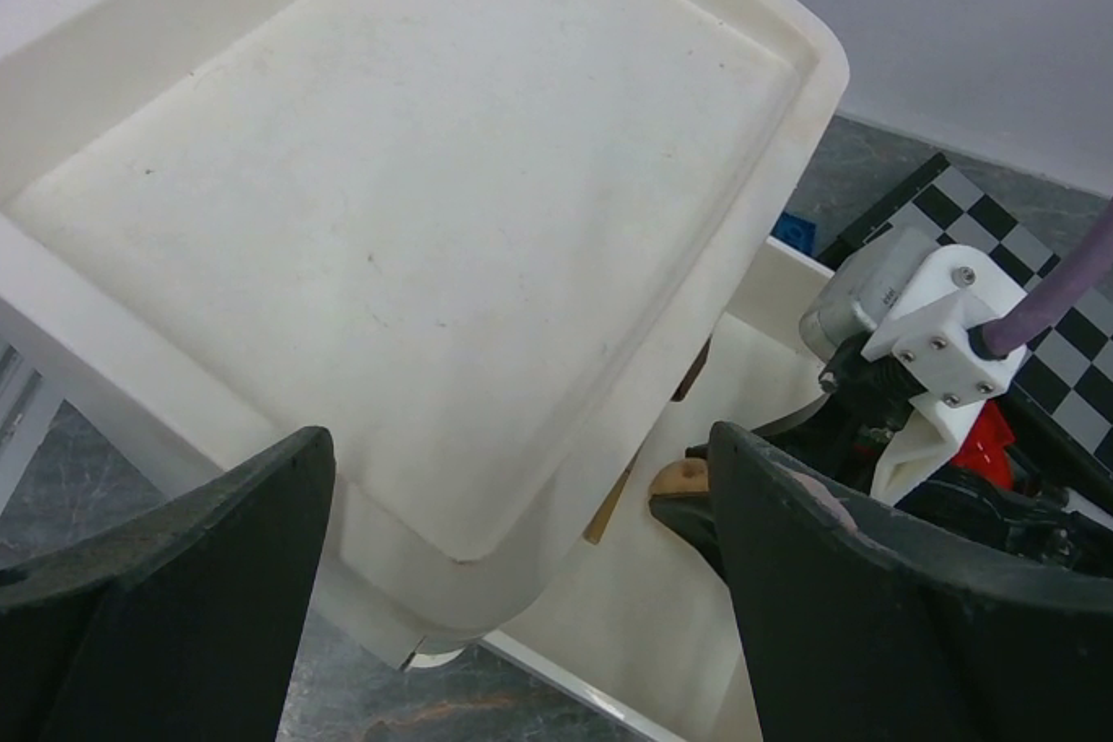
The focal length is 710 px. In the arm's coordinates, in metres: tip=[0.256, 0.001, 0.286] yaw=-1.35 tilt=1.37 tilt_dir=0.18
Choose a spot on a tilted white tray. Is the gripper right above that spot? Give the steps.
Tilted white tray: pixel (365, 205)
Spot straight below the gripper: (491, 494)
Gap right in the image ≈ -0.040 m
Gap up in the image ≈ 0.086 m
Image right, in the arm's axes = (cos(yaw), sin(yaw)) = (cos(-1.35), sin(-1.35)) = (0.219, -0.976)
Image up, in the arm's axes = (-sin(yaw), cos(yaw)) = (0.976, 0.219)
Move = gap right · image right + gap up · image up = -0.040 · (0.219, -0.976) + 0.086 · (0.976, 0.219) = (0.075, 0.058) m
Goal = tip + move = (0.256, 0.001) + (0.075, 0.058) = (0.331, 0.059) m
Distance to move = √(0.075² + 0.058²) = 0.095 m
Lined up (within 0.02 m)? 0.095 ≥ 0.02, so no
